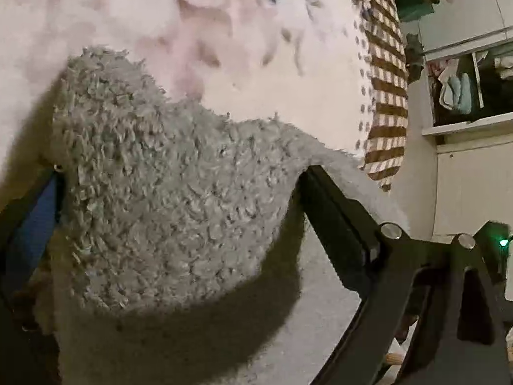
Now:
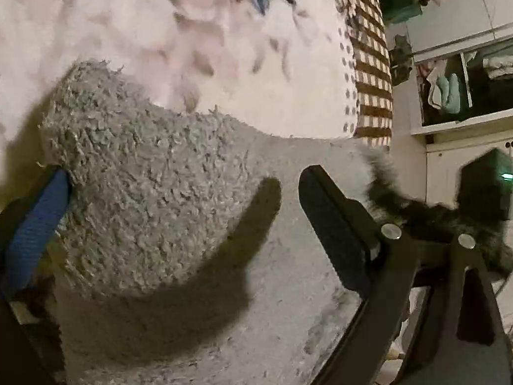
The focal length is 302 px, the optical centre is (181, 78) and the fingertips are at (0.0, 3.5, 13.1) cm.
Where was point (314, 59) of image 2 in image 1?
[329, 52]
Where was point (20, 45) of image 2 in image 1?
[7, 31]
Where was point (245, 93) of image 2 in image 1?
[255, 87]
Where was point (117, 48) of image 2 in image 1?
[113, 35]
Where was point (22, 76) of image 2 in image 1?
[8, 64]
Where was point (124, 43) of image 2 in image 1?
[120, 30]
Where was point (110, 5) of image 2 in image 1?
out of view
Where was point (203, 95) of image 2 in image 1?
[208, 89]
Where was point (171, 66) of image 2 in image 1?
[173, 55]
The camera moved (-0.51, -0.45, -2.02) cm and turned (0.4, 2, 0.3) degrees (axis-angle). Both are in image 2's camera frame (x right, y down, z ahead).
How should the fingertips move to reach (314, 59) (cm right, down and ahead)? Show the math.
Same point in image 1: (329, 52)
Lens distortion: too large to triangulate
Depth ≈ 30.2 cm
Right of the camera ≈ 14.3 cm
Down from the camera ≈ -2.1 cm
Offset = (right, down, depth) - fingertips = (14.3, -2.1, 30.2) - (0.0, 3.5, 13.1) = (14.3, -5.6, 17.1) cm
Would closing now pinch that exact spot? no
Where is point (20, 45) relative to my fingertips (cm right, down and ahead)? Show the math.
Same point in image 1: (7, 31)
Lens distortion: too large to triangulate
Depth ≈ 16.2 cm
Right of the camera ≈ -9.6 cm
Down from the camera ≈ -2.0 cm
Offset = (right, down, depth) - fingertips = (-9.6, -2.0, 16.2) - (0.0, 3.5, 13.1) = (-9.6, -5.5, 3.1) cm
Would closing now pinch that exact spot? no
